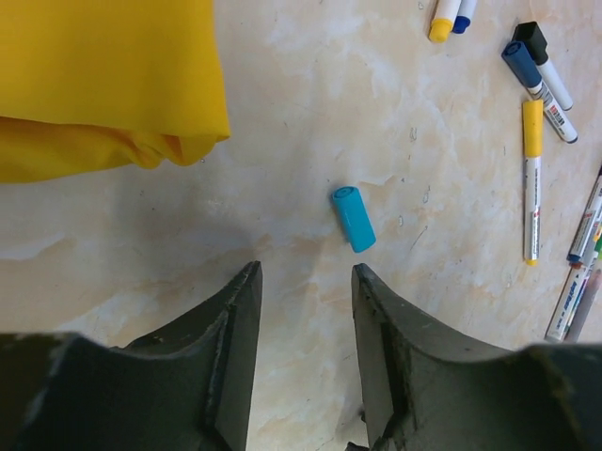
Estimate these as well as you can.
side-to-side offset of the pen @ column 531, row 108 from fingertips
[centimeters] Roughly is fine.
Right 16 cm
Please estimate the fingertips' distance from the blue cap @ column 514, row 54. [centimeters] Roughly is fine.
20 cm
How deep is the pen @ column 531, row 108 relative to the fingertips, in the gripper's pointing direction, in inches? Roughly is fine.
6 in
